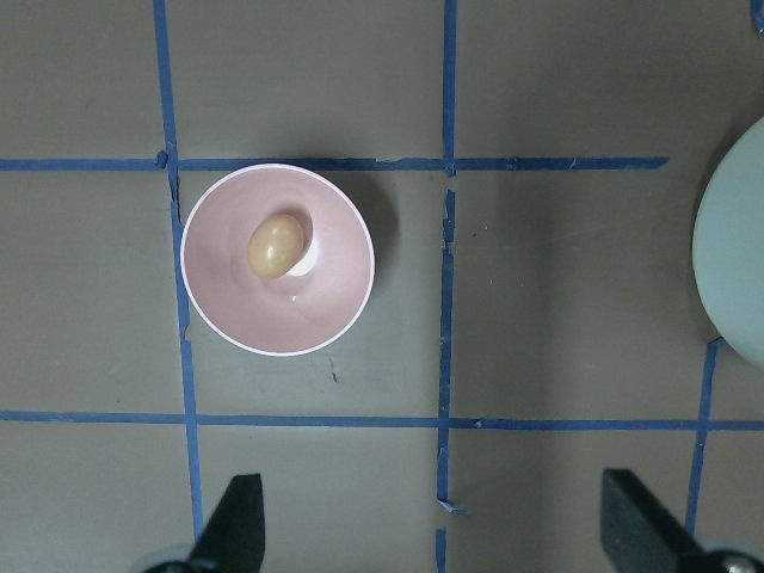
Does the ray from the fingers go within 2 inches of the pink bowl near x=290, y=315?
no
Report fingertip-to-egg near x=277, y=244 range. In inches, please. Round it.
13
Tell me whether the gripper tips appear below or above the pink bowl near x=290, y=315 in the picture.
below
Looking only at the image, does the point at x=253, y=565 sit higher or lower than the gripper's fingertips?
lower
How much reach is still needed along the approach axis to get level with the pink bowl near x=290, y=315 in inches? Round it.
13
